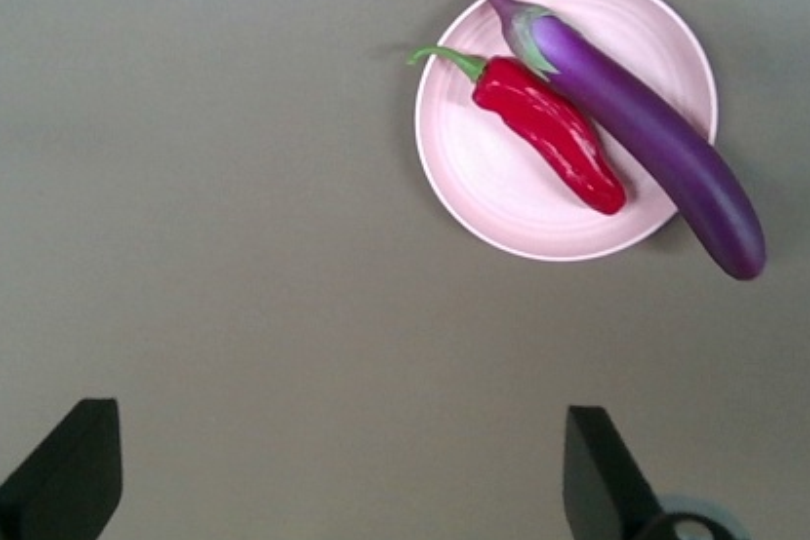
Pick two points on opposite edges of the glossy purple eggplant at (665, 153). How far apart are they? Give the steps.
Physical size: about 22.2 cm
Endpoints: (516, 0), (765, 256)
Size in pixels = sqrt((765 - 516)^2 + (256 - 0)^2) = 357 px
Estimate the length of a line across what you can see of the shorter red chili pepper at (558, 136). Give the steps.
Physical size: about 15.3 cm
Endpoints: (450, 49), (626, 191)
Size in pixels = sqrt((626 - 450)^2 + (191 - 49)^2) = 226 px
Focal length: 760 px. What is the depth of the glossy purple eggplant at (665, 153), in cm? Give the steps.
Depth = focal length * physical size / size in pixels = 760 * 22.2 / 357 = 47.3 cm
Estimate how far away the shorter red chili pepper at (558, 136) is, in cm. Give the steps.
Depth = focal length * physical size / size in pixels = 760 * 15.3 / 226 = 51.5 cm
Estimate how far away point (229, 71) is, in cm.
55.3
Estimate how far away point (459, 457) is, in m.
0.609
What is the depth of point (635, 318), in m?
0.562
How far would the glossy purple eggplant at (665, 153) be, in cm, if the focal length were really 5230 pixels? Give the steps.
Depth = focal length * physical size / size in pixels = 5230 * 22.2 / 357 = 325.2 cm
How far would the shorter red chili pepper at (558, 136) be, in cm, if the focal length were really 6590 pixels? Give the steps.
Depth = focal length * physical size / size in pixels = 6590 * 15.3 / 226 = 446.1 cm
